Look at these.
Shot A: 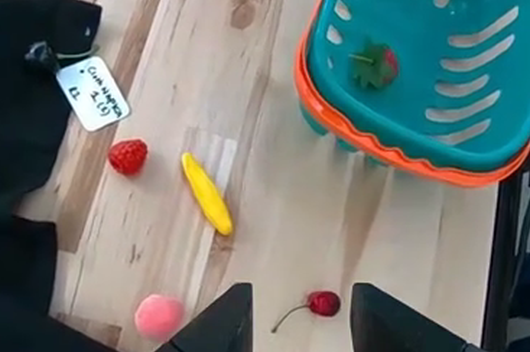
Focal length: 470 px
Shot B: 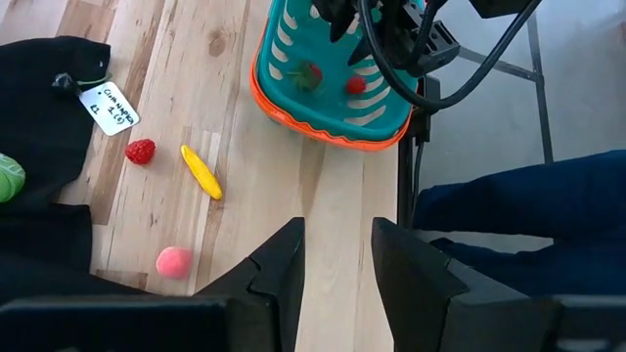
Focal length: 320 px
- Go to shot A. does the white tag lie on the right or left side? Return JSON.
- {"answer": "left"}
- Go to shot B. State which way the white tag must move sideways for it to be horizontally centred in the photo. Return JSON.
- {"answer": "right"}
